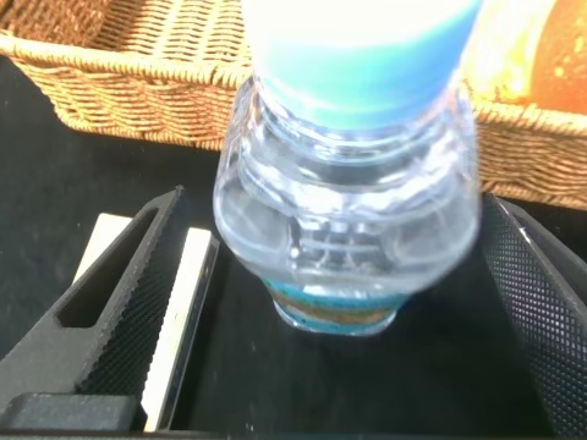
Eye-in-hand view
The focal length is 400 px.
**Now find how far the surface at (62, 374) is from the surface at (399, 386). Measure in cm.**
The direct distance between the surface at (399, 386) and the surface at (62, 374) works out to 15.1 centimeters.

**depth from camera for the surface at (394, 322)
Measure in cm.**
The surface at (394, 322) has a depth from the camera of 19.2 centimeters.

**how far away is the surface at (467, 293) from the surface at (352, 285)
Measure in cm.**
In the real scene, the surface at (352, 285) and the surface at (467, 293) are separated by 13.5 centimeters, point to point.

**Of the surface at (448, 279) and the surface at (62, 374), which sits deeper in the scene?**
Comparing the surface at (62, 374) and the surface at (448, 279), the more distant object is the surface at (448, 279).

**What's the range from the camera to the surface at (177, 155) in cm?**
From the lens, the surface at (177, 155) is about 24.0 centimeters away.

